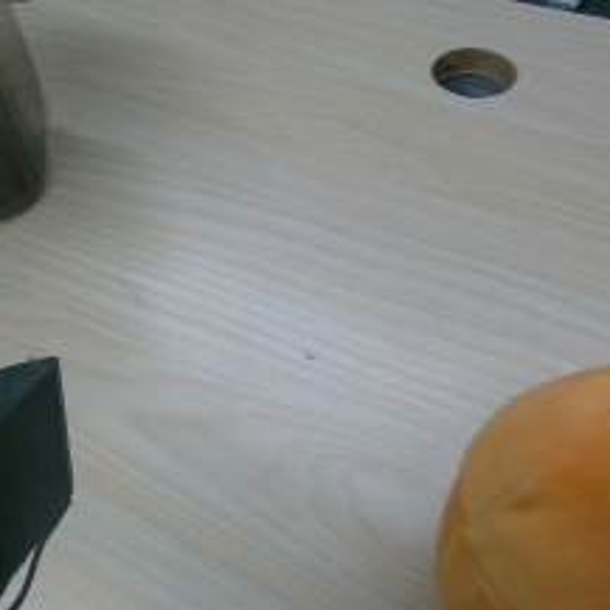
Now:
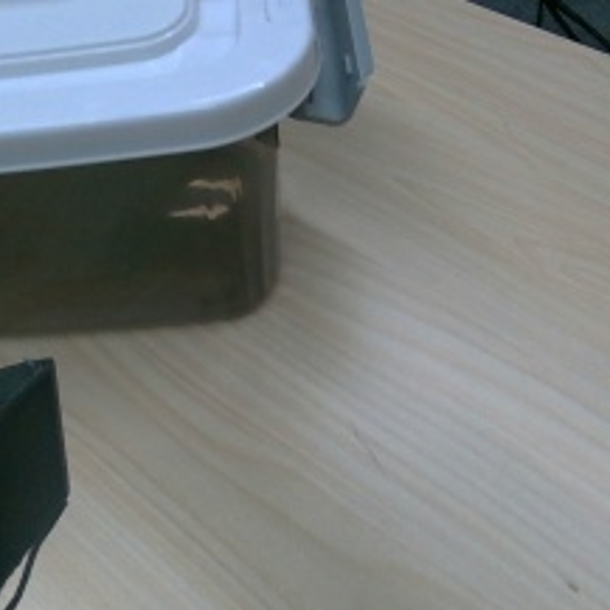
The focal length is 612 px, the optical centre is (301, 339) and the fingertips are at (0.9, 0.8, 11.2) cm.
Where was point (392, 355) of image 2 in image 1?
[153, 219]
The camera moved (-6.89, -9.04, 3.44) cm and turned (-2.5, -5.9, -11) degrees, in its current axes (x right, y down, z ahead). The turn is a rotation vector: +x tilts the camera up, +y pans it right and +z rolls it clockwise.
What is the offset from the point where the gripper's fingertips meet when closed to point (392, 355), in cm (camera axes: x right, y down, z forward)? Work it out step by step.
Same point in image 1: (153, 219)
Lens distortion: small
With the camera's turn undone = (153, 219) rotated by (2.5, 5.9, 11) degrees = (245, 174)
Parallax in y = 174 - 355 = -181 px
Pixels from centre = 174 - 339 = -165 px
Depth = (focal length * move down - pixels from centre * move ahead) / parallax = (612 * (-9.04) - (-165) * 3.44) / (-181) = (-5532.48 - (-567.6)) / (-181) = -4964.88 / (-181) = 27.4 cm
Right of the camera = (x - centre x) * depth / focal length = (392 - 301) * 27.4 / 612 = 4.1 cm
Down from the camera = (y - centre y) * depth / focal length = (355 - 339) * 27.4 / 612 = 0.7 cm
Offset = (right, down, depth) - fingertips = (4.1, 0.7, 27.4) - (0.9, 0.8, 11.2) = (3.2, -0.1, 16.2) cm
Between the fingers? no
